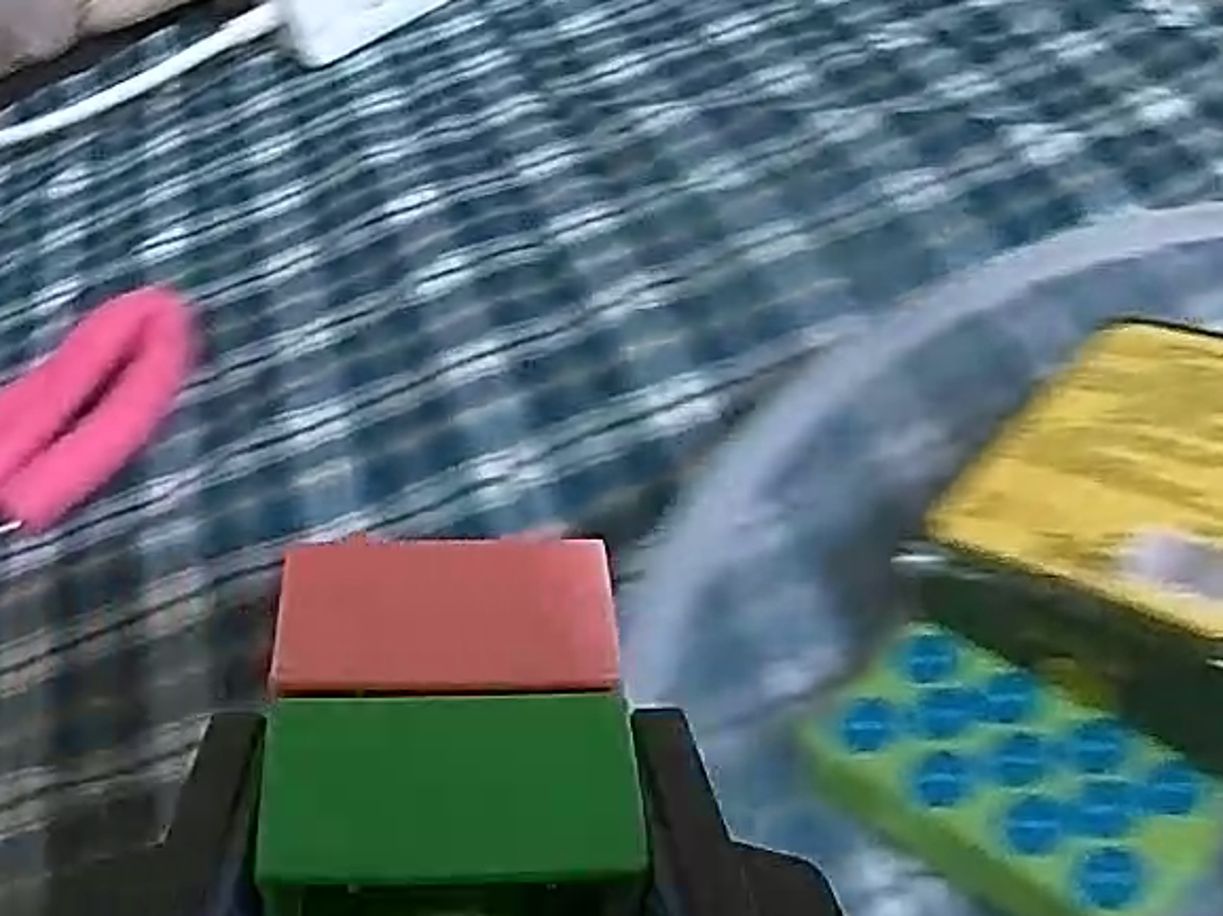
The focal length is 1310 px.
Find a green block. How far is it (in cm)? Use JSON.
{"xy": [447, 891], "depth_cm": 10.4}
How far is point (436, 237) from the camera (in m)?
0.349
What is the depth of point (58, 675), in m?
0.267
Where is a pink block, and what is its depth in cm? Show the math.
Position in the image: (447, 616)
Endpoints: (276, 619), (615, 612)
Span in pixels = √((615 - 276)² + (619 - 612)²) = 339 px
Physical span ≈ 3.1 cm
Depth = focal length × physical span / span in pixels = 1310 × 3.1 / 339 = 12.0 cm
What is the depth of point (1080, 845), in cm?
15.6
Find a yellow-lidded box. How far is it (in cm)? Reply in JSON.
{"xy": [1173, 489], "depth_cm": 16.9}
